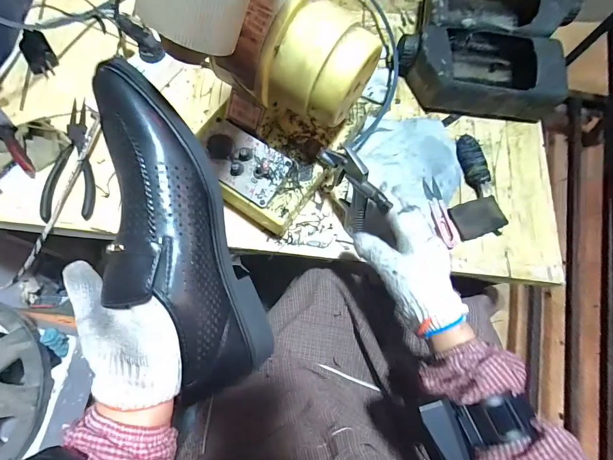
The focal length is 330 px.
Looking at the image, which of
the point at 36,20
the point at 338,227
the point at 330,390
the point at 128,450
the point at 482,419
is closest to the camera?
the point at 128,450

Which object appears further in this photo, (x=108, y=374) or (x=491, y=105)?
(x=491, y=105)

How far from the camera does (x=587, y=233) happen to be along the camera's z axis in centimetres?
107.9

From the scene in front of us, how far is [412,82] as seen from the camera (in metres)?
0.536

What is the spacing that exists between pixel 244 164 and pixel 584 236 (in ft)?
3.773

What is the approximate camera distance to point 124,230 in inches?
9.80

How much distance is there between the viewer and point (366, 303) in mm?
490

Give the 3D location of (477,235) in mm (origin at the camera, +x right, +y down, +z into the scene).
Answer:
(229, 8, 474)

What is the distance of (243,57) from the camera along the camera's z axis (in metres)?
0.313

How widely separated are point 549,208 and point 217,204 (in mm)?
478

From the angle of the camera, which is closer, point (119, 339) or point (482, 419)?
point (119, 339)

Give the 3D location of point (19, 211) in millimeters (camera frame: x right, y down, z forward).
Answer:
(-410, -27, 443)

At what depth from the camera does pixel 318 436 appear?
0.370 m

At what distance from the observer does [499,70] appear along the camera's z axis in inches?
22.11

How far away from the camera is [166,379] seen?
239 millimetres

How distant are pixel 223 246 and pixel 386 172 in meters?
0.289

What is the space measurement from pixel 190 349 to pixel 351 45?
0.284 metres

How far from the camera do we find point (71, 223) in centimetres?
44.6

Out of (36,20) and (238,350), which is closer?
(238,350)

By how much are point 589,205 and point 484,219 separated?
897 mm

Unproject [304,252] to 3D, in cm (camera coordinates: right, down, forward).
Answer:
(-0.5, 3.0, 45.2)

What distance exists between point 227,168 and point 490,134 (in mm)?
403

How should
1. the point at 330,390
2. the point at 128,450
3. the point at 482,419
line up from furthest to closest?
the point at 330,390 > the point at 482,419 > the point at 128,450
